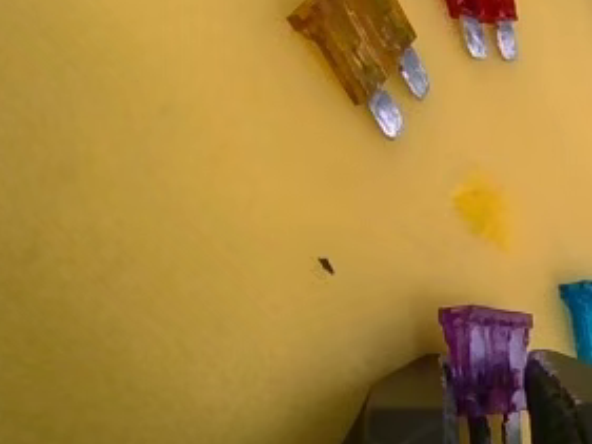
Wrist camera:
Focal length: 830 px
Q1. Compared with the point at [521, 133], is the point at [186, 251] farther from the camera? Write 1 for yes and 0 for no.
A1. 0

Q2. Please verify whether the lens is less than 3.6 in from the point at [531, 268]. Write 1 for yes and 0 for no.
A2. 0

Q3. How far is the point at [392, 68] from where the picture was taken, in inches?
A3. 4.3 in.

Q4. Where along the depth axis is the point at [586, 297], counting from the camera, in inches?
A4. 4.8 in.

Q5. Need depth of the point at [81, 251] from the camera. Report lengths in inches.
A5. 2.9 in.

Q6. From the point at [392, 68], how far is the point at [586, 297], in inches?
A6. 1.8 in.

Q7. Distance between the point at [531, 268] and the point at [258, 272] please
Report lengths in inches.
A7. 2.1 in.

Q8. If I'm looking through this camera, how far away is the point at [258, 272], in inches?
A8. 3.4 in.

